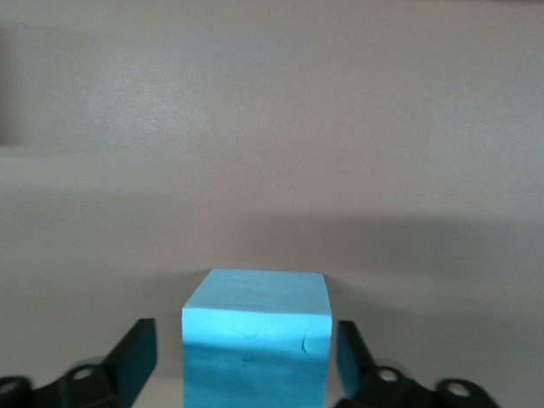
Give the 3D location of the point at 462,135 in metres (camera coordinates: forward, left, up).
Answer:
(0.181, -0.102, 0.037)

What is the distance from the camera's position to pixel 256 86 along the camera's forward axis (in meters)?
0.184

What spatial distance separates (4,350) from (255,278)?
16.7 cm

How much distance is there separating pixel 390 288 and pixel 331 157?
0.267 ft

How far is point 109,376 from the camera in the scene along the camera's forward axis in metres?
0.113

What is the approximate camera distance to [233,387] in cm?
13.7

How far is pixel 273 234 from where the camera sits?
0.629 ft

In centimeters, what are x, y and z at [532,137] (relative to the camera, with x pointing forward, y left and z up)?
(17.9, -13.9, 3.5)

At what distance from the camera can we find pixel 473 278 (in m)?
0.188

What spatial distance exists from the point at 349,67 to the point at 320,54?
1.7cm

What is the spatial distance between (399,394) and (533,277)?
14.1cm

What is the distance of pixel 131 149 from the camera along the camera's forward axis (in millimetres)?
191

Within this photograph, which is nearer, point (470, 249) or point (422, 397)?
point (422, 397)

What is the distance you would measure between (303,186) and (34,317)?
18.1 centimetres

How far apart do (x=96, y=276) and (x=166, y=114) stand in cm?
10.4

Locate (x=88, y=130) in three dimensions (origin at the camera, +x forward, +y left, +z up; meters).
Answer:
(0.191, 0.104, 0.042)

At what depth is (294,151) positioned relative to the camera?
0.186 meters

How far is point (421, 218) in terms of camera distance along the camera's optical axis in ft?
0.612

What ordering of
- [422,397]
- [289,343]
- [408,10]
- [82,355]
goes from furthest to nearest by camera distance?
[82,355], [408,10], [289,343], [422,397]

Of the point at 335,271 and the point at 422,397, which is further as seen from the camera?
the point at 335,271

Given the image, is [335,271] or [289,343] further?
[335,271]

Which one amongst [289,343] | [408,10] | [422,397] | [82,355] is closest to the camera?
[422,397]

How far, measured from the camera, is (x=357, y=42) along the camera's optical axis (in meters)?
0.179
